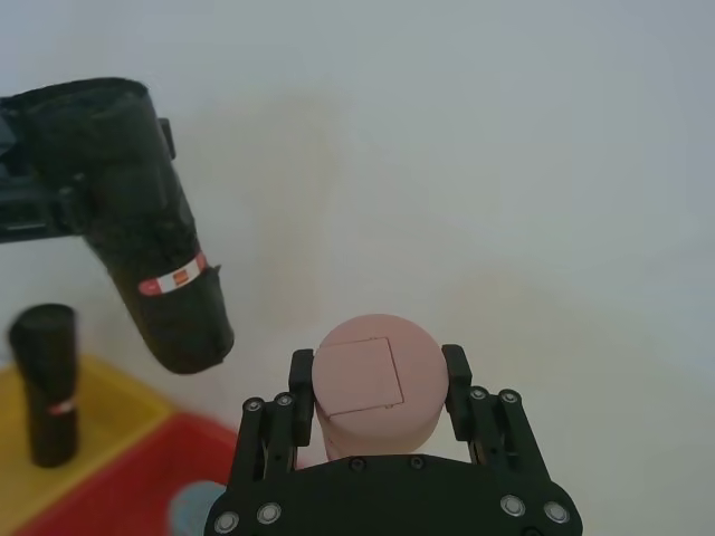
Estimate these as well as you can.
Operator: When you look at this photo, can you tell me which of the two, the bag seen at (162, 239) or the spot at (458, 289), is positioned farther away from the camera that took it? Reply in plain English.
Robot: The spot at (458, 289) is the more distant one.
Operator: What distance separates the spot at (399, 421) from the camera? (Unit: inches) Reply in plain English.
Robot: 5.7 inches from the camera.
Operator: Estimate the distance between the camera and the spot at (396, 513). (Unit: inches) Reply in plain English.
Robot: 3.8 inches from the camera.
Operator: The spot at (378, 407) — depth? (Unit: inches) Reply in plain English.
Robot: 5.7 inches, roughly.
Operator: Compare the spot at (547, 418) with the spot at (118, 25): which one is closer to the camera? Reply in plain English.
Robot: It looks like the spot at (547, 418) is nearer.
